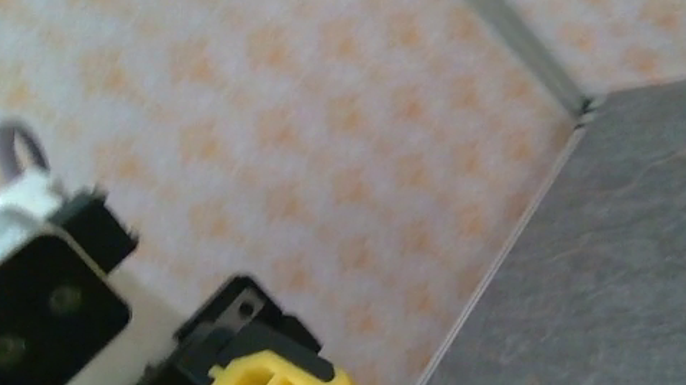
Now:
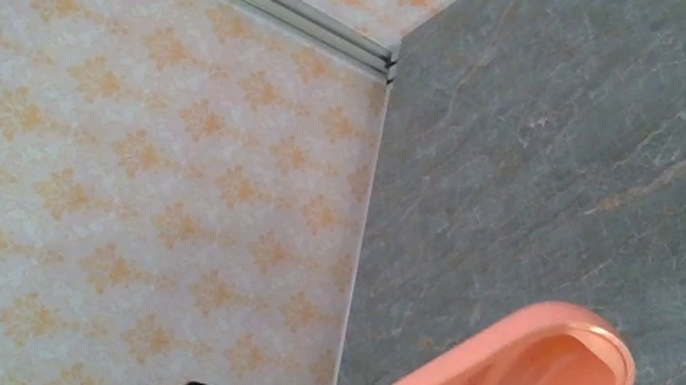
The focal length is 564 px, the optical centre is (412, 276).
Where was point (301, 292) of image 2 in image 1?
[426, 283]
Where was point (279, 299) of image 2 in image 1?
[406, 282]
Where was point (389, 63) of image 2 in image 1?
[585, 109]
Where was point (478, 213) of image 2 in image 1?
[627, 291]
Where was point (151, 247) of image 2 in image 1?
[323, 198]
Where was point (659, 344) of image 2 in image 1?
out of view
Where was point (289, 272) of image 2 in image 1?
[424, 262]
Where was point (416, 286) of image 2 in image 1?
[539, 328]
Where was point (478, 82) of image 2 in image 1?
[673, 170]
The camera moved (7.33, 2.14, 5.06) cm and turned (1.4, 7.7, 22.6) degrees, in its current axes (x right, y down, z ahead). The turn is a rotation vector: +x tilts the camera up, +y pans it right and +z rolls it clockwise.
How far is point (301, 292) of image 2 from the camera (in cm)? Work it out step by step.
Match in image 1: (426, 283)
Lens distortion: small
With the camera's turn undone = (426, 283) rotated by (-1.4, -7.7, -22.6) degrees = (356, 305)
Shift in x = 356 − 301 = 55 px
Pixels from centre = 356 − 412 = -56 px
Depth = (focal length × move right − pixels from centre × move ahead) ÷ shift = (564 × 7.33 − (-56) × 5.06) ÷ 55 = (4134.12 − (-283.36)) ÷ 55 = 4417.48 ÷ 55 = 80.3 cm
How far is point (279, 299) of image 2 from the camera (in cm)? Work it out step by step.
Match in image 1: (406, 282)
Lens distortion: small
With the camera's turn undone = (406, 282) rotated by (-1.4, -7.7, -22.6) degrees = (337, 312)
Shift in x = 337 − 279 = 58 px
Pixels from centre = 337 − 412 = -75 px
Depth = (focal length × move right − pixels from centre × move ahead) ÷ shift = (564 × 7.33 − (-75) × 5.06) ÷ 58 = (4134.12 − (-379.5)) ÷ 58 = 4513.62 ÷ 58 = 77.8 cm
